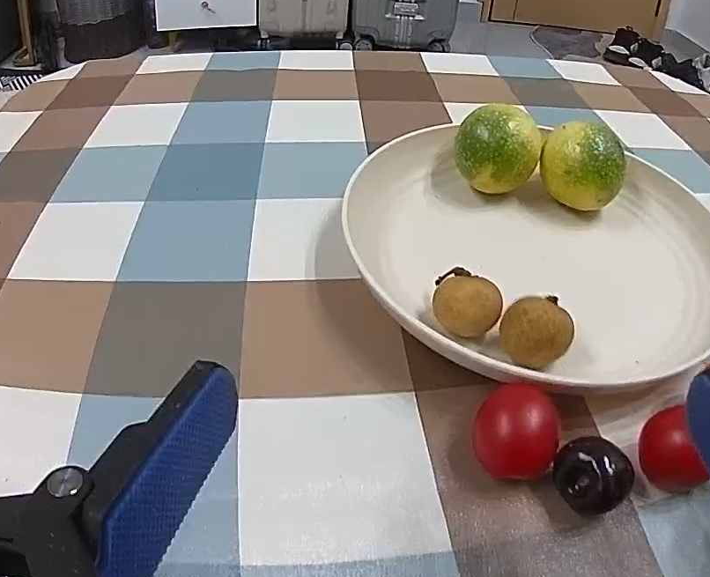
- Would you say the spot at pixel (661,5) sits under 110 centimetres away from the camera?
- no
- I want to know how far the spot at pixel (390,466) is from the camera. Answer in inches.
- That's 8.6 inches.
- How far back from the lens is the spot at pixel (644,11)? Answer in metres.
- 2.309 metres or so.
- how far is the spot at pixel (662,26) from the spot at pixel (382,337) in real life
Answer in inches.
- Looks like 119.2 inches.
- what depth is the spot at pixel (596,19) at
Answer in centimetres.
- Roughly 236.3 centimetres from the viewpoint.
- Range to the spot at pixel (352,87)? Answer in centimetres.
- It's roughly 48.9 centimetres from the lens.
